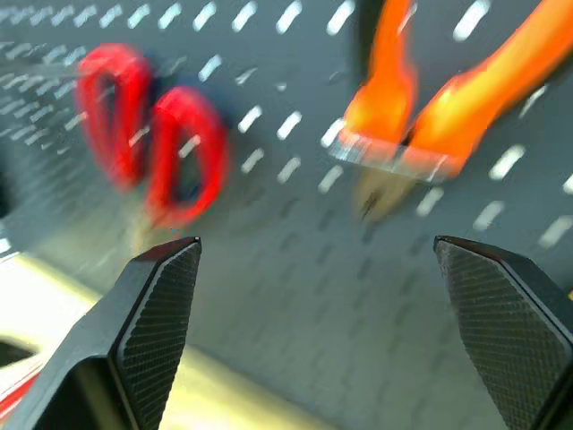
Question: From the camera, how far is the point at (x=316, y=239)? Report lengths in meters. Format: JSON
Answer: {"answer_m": 0.191}

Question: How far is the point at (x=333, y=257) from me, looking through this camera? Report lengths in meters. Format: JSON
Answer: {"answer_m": 0.192}

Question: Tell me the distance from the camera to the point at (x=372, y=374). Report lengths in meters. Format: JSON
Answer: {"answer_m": 0.221}

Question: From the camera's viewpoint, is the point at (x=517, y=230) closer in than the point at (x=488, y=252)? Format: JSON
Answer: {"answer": false}

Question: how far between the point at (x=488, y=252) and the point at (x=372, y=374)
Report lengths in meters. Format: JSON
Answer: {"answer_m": 0.168}

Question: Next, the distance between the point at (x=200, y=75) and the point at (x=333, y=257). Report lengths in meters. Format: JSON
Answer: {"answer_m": 0.117}

